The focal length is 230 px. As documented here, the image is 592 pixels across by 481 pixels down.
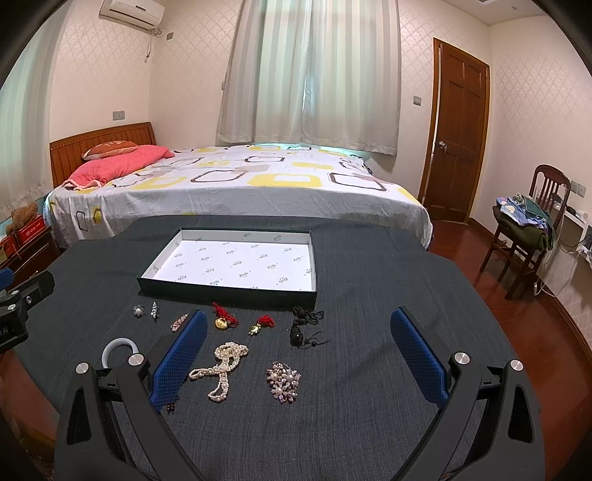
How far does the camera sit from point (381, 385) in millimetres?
236

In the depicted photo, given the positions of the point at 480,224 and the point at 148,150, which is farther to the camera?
the point at 480,224

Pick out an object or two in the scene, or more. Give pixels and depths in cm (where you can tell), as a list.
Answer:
- jewelled brooch (282, 381): 24.1 cm
- black corded pendant (296, 336): 29.6 cm
- pearl necklace (221, 364)

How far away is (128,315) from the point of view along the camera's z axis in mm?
299

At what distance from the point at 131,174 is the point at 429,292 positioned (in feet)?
4.870

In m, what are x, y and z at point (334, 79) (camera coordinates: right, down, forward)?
(0.308, -1.455, 1.546)

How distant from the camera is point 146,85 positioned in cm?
152.4

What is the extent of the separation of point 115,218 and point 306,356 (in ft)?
3.120

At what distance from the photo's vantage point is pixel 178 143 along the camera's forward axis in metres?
1.929

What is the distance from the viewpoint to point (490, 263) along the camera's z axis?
1485 mm

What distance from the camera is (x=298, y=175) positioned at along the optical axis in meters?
0.864

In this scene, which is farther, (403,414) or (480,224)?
(480,224)

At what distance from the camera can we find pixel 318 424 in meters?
0.195

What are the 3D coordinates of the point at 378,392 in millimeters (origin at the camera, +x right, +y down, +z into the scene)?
(99, 179, 228)

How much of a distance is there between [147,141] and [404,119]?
2.595 meters

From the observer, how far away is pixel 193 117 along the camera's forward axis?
1.811 meters

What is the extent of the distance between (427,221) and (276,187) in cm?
53.0

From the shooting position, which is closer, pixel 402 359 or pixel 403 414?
pixel 403 414
